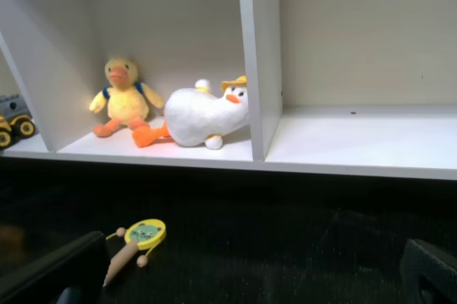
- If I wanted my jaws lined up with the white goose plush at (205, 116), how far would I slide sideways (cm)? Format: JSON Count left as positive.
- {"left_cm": 4.8}
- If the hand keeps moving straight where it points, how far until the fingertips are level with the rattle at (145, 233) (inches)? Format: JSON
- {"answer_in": 7.0}
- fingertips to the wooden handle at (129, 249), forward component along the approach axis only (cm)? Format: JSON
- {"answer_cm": 15.1}
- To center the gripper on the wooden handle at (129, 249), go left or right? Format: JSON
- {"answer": "left"}
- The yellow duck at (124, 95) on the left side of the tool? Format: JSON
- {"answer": true}
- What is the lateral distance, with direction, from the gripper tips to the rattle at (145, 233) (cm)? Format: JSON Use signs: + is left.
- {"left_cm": 12.1}
